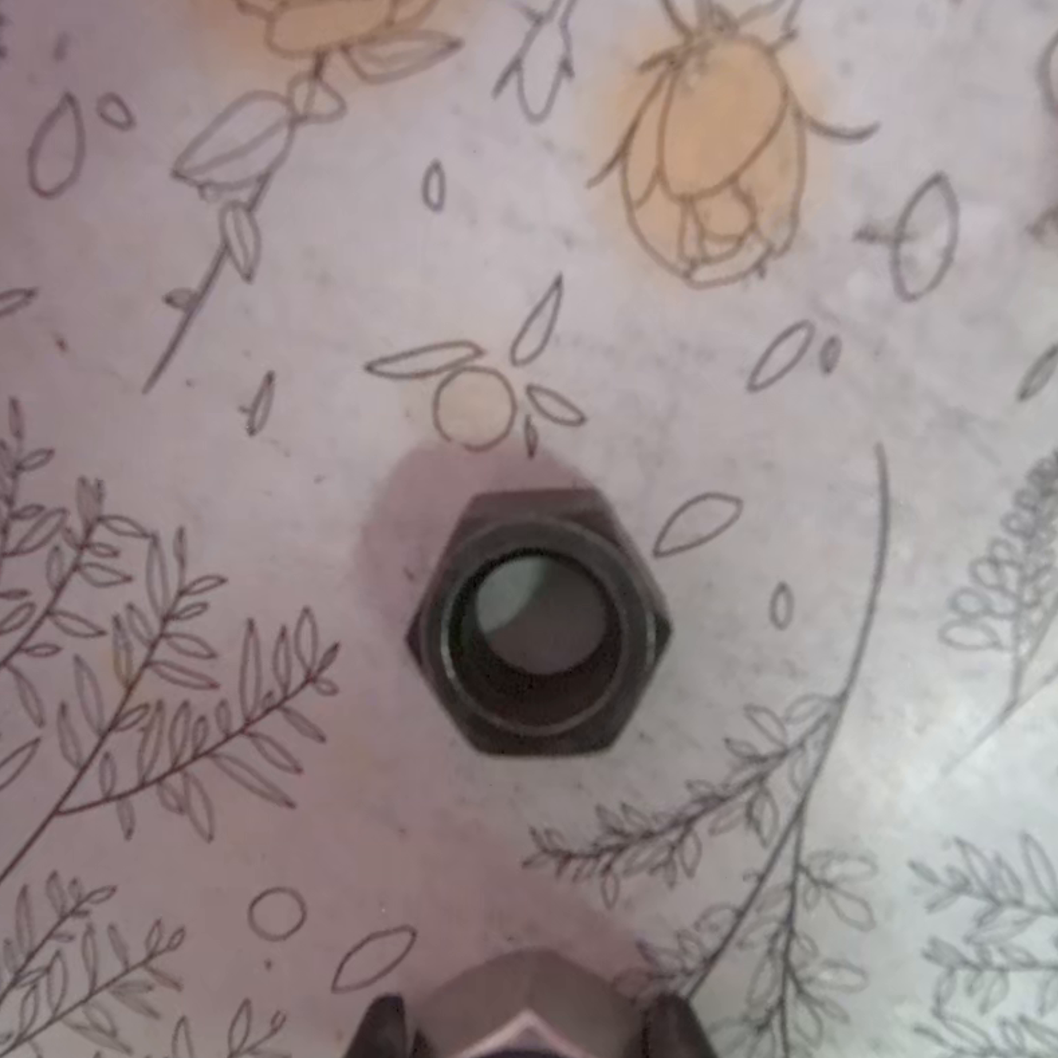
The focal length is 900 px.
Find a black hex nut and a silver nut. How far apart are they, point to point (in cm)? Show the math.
Black hex nut: at (530, 706), depth ≈ 7.9 cm
Silver nut: at (530, 1035), depth ≈ 8.4 cm
Difference across the image ≈ 3.0 cm
Depth difference = 8.4 - 7.9 = 0.5 cm
Total distance = sqrt(difference across the image^2 + depth difference^2) = sqrt(3.0^2 + 0.5^2) = 3.0 cm
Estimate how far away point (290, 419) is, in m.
0.08
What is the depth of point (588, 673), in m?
0.08
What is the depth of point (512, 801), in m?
0.09
